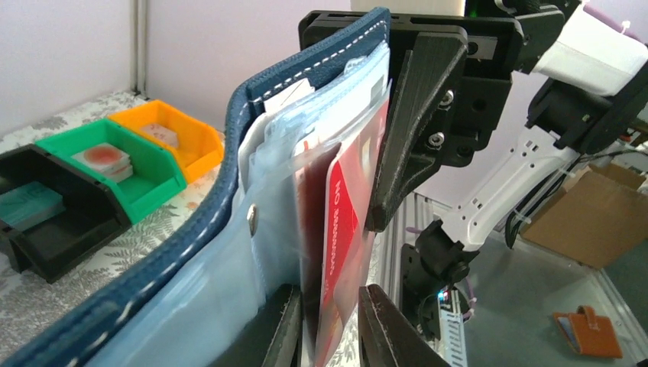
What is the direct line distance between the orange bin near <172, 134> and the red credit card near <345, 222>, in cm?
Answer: 67.7 cm
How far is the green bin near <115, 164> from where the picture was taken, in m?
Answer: 0.550 m
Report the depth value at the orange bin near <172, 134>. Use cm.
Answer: 67.2 cm
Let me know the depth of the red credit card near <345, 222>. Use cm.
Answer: 8.5 cm
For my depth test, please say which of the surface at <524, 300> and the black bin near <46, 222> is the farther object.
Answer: the surface at <524, 300>
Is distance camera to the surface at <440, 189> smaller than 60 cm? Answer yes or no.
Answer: no
